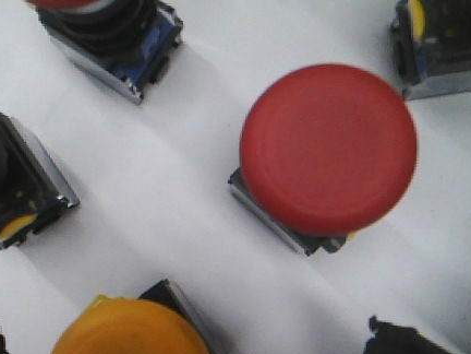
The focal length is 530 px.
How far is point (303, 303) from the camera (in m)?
0.19
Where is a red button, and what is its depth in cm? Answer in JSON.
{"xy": [328, 144], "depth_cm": 11.6}
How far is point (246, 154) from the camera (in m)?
0.12
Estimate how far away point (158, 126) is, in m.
0.20
